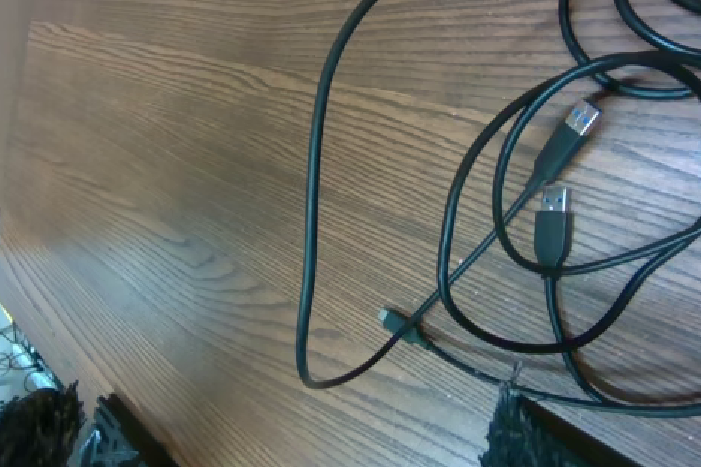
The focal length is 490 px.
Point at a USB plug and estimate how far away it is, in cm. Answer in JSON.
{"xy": [552, 219], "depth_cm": 24.8}
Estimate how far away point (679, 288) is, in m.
0.219
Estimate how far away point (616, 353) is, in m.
0.235
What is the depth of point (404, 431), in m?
0.308
